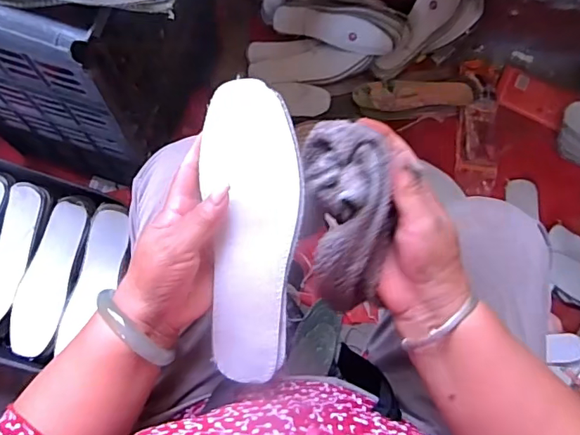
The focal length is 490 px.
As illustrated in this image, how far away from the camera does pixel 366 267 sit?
366 mm

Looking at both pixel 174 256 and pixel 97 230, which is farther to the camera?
pixel 97 230

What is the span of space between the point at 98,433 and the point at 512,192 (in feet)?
2.796

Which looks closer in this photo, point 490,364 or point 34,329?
point 490,364

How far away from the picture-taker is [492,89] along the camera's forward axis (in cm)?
97.8

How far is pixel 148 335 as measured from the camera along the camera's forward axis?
0.350 metres

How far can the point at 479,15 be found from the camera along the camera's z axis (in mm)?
928

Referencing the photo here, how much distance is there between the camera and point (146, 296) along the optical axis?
339 mm

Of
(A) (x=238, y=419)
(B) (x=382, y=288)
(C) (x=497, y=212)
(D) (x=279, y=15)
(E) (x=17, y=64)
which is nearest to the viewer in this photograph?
(A) (x=238, y=419)

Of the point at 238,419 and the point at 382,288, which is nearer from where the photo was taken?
the point at 238,419

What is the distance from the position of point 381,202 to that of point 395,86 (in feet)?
2.224

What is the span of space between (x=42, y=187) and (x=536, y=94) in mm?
914

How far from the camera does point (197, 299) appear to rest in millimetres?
373

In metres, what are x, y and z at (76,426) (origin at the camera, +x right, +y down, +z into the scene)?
(-0.145, 0.143, 0.321)

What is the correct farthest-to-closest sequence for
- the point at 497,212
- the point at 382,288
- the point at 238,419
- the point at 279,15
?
1. the point at 279,15
2. the point at 497,212
3. the point at 382,288
4. the point at 238,419

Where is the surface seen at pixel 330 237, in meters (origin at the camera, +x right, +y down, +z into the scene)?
(0.029, 0.015, 0.363)

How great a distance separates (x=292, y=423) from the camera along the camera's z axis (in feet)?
1.045

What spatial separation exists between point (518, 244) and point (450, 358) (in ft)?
0.492

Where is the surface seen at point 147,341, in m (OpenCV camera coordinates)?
(-0.104, 0.090, 0.346)

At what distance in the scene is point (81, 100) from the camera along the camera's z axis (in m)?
0.570

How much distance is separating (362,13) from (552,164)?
1.483ft

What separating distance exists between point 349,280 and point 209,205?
4.68 inches

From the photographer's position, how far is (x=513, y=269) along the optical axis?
447mm
